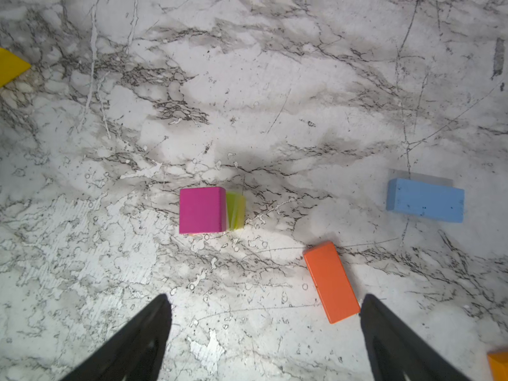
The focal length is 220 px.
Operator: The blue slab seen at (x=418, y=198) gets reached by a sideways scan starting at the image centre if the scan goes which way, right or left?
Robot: right
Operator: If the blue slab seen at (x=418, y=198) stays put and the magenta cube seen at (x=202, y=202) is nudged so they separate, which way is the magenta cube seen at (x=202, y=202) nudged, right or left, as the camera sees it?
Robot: left
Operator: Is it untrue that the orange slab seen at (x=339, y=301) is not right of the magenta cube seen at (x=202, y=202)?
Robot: yes
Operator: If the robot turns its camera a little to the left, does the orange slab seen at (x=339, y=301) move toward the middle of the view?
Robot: no
